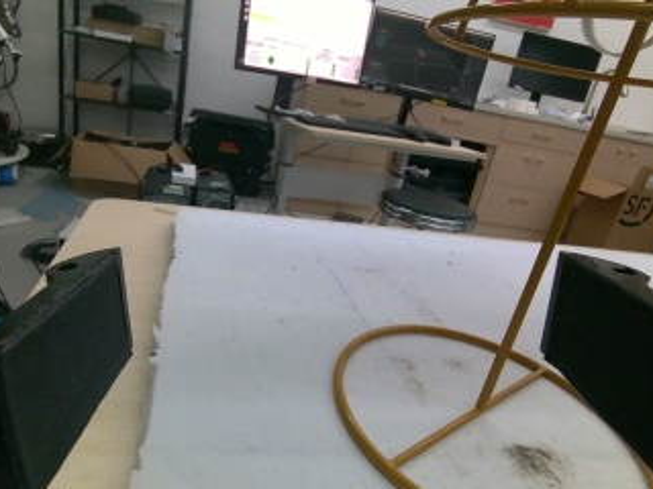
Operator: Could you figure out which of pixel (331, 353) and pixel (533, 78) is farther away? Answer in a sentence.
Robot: Of pixel (331, 353) and pixel (533, 78), the more distant from the viewpoint is pixel (533, 78).
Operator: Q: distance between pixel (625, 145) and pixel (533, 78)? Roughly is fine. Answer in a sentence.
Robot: A string stretched from pixel (625, 145) to pixel (533, 78) would measure 0.76 m.
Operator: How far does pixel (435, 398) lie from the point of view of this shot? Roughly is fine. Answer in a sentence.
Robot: Pixel (435, 398) has a depth from the camera of 0.24 m.
